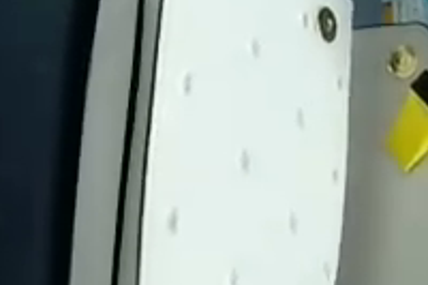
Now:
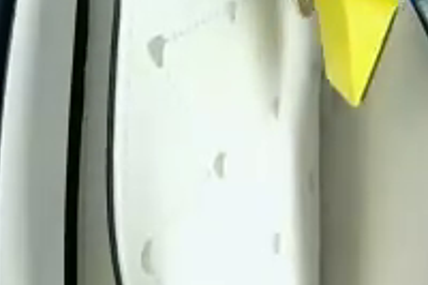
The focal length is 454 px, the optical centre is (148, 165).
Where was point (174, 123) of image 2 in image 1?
[211, 140]
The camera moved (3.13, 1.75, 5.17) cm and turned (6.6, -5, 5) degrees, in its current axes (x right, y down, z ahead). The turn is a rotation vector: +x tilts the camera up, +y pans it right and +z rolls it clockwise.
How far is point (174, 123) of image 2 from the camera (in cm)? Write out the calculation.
Match in image 1: (211, 140)
Lens distortion: small
Without the rotation = (211, 140) rotated by (-6.6, 5, -5) degrees = (252, 185)
Parallax in x = 252 - 174 = 78 px
Pixels from centre = 252 - 148 = 104 px
Depth = (focal length * move right - pixels from centre * move ahead) / parallax = (454 * 3.13 - 104 * 5.17) / 78 = (1421.02 - 537.68) / 78 = 883.34 / 78 = 11.3 cm
